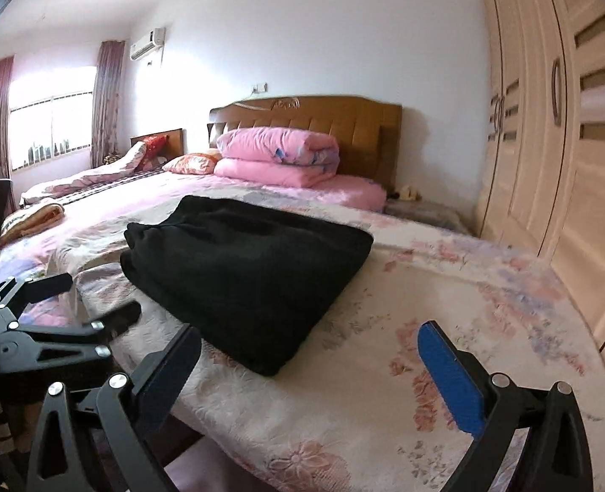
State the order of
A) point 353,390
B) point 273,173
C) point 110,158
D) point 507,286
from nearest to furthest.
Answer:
1. point 353,390
2. point 507,286
3. point 273,173
4. point 110,158

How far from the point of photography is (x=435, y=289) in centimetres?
33.8

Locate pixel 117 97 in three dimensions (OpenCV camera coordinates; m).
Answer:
(-3.110, -2.489, 3.003)

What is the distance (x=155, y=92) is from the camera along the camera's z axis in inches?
105.47

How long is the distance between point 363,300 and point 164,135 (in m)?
3.415

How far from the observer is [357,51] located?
152.3 centimetres

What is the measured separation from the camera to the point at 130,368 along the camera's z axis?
0.220 m

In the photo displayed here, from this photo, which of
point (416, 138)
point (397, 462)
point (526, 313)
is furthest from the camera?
point (416, 138)

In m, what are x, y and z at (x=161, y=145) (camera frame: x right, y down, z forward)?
(-1.796, -1.289, 2.800)

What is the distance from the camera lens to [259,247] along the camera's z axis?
310 mm

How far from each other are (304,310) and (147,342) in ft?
0.571

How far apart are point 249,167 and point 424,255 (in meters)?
1.248

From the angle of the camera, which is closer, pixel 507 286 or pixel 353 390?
pixel 353 390

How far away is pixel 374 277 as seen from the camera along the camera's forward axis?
36.8 cm

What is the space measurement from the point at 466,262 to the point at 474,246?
0.371 feet

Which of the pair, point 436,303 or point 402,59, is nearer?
point 436,303

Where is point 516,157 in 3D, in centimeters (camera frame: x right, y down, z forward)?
(86.0, -36.7, 74.7)

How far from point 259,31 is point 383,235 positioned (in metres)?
2.409

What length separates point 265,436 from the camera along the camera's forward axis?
0.152 meters

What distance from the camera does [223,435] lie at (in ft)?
0.498

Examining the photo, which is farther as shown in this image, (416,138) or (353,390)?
(416,138)

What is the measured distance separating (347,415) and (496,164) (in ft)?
4.754

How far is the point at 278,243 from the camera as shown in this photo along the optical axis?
0.329 m
